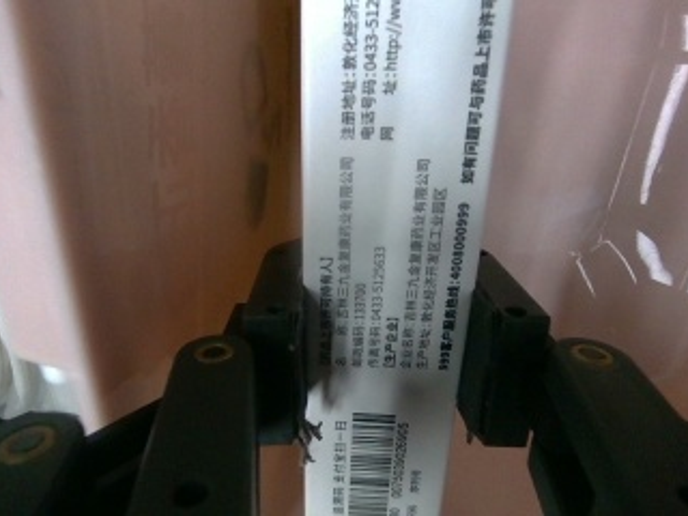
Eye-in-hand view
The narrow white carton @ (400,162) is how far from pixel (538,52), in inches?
The 3D distance between pixel (538,52) and the narrow white carton @ (400,162) comes to 3.9 in.
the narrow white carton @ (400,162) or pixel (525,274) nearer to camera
From the camera's viewpoint, the closer of the narrow white carton @ (400,162) and pixel (525,274) is the narrow white carton @ (400,162).
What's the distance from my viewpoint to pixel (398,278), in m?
Looking through the camera, pixel (398,278) is about 0.083 m away.
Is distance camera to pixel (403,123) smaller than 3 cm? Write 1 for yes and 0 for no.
0
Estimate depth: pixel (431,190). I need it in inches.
The camera sees pixel (431,190) at a depth of 3.0 in.
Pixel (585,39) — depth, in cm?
Along the camera's viewing axis, pixel (585,39) is 14.3 cm out.
